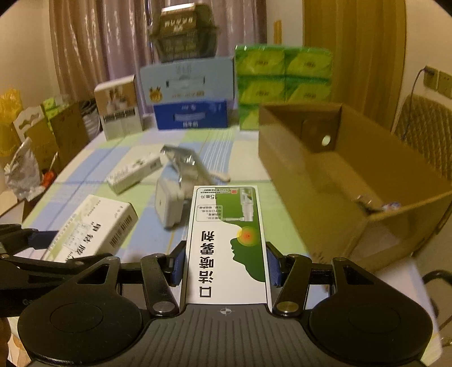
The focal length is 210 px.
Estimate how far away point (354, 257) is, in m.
0.174
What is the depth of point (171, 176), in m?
0.436
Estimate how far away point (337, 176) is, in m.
0.404
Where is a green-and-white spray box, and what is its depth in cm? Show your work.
Pixel: (226, 245)
Opposite edges: (187, 244), (265, 247)
Apparent size = sqrt((265 - 187)^2 + (247 - 244)^2) = 78 px
Real size ≈ 4.6 cm
Distance from the camera = focal length * real size / apparent size = 210 * 4.6 / 78 = 12.4 cm
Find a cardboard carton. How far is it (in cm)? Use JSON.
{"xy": [352, 180], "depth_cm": 38.9}
